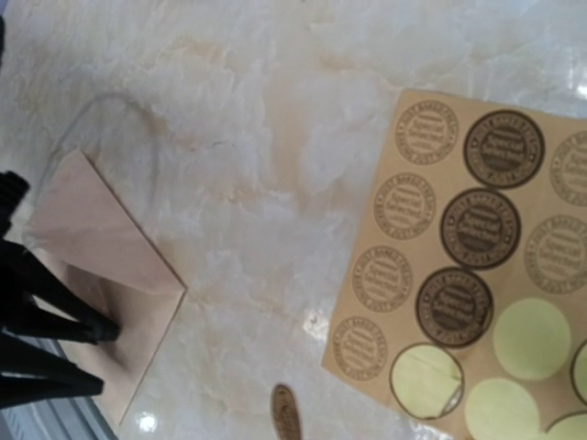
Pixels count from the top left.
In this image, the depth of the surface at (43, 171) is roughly 37.3 centimeters.
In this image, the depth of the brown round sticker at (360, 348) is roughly 17.4 centimeters.
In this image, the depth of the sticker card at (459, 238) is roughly 15.5 centimeters.
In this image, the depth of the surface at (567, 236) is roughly 13.3 centimeters.
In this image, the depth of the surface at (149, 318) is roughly 25.8 centimeters.
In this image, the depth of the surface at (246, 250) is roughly 21.7 centimeters.
